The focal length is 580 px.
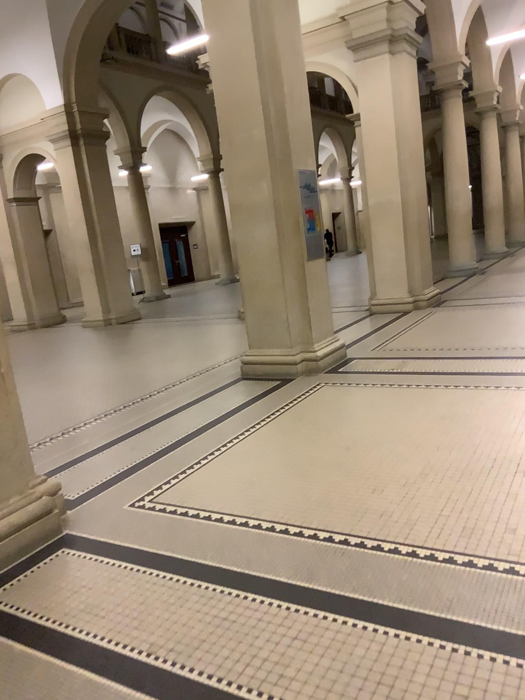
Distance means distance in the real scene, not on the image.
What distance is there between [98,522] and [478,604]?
2.01m

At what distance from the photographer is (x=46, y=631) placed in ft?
7.61

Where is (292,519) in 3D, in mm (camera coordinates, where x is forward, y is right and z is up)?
(2957, 160, -904)

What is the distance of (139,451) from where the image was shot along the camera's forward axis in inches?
167

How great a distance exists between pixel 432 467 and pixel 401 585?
3.82 ft

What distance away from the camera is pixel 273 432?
4.33m

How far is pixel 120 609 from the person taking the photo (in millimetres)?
2400

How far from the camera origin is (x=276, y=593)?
237cm

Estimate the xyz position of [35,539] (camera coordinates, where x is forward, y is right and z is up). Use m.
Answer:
(3.03, -1.18, -1.03)

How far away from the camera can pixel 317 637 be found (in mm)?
2082

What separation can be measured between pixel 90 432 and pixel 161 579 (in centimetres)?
245

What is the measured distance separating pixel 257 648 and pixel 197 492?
4.69ft

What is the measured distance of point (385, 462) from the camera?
353cm

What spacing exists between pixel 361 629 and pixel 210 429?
2606 mm

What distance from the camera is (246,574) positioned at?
2531 millimetres

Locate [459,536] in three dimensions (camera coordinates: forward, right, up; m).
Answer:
(2.59, 0.89, -0.87)

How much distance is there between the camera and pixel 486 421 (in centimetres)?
396

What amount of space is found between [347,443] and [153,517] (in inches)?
55.8
